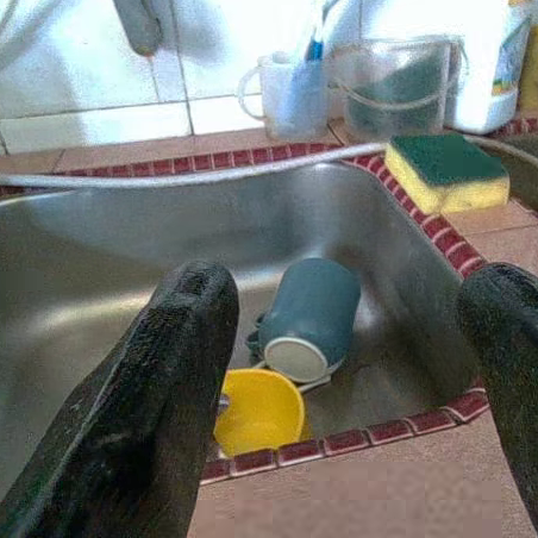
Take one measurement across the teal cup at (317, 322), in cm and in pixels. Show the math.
Physical size: about 7.7 cm
Opposite edges: (274, 300), (351, 341)
Apparent size = sqrt((351 - 274)^2 + (341 - 300)^2) = 87 px
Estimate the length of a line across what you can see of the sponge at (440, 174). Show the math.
Physical size: about 8.8 cm
Opposite edges: (394, 177), (505, 170)
Apparent size = sqrt((505 - 394)^2 + (177 - 170)^2) = 111 px
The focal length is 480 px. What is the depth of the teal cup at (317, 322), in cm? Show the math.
Distance from the camera = focal length * physical size / apparent size = 480 * 7.7 / 87 = 42.5 cm
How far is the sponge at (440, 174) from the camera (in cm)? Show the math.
Distance from the camera = focal length * physical size / apparent size = 480 * 8.8 / 111 = 38.1 cm
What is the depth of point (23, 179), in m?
0.427
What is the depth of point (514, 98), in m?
0.506
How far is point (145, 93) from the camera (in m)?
0.491
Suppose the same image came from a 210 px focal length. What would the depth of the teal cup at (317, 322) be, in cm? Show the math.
Distance from the camera = focal length * physical size / apparent size = 210 * 7.7 / 87 = 18.6 cm
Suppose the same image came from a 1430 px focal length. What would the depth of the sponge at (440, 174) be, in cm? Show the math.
Distance from the camera = focal length * physical size / apparent size = 1430 * 8.8 / 111 = 113.4 cm
